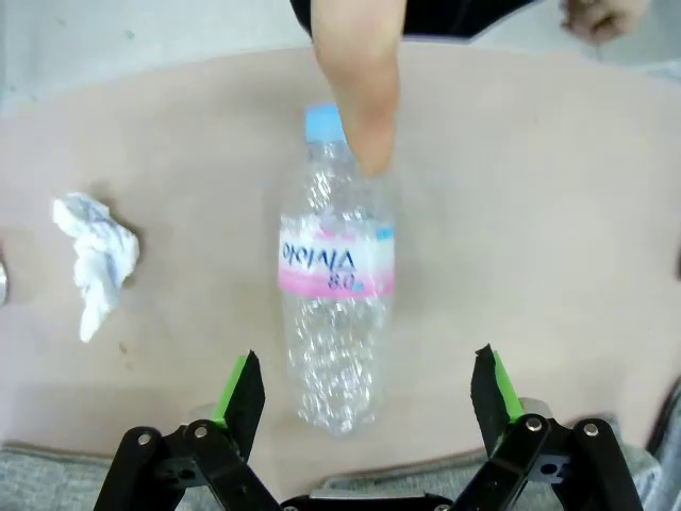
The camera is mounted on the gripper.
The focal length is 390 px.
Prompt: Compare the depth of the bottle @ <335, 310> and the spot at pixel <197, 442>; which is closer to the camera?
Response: The spot at pixel <197, 442>

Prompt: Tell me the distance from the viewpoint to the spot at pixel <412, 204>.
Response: 217 mm

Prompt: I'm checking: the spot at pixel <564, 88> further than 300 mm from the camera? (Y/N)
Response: N

